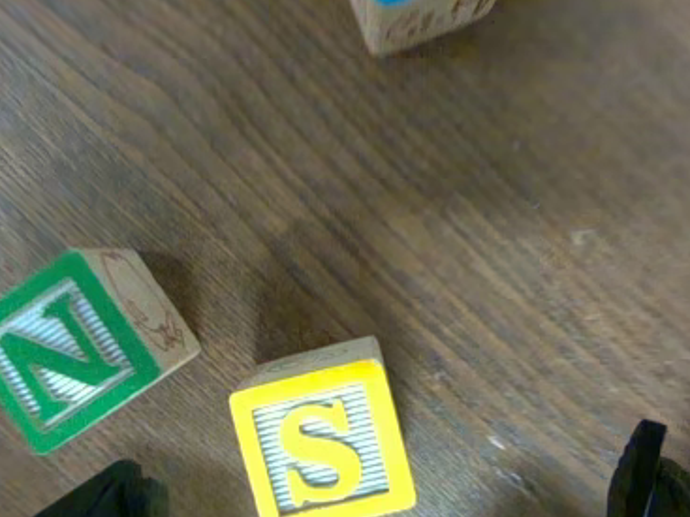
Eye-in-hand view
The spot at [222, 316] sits 5.9 inches from the camera.
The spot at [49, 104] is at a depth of 5.9 inches.
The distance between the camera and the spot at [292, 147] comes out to 5.9 inches.
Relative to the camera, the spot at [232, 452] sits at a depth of 5.9 inches.
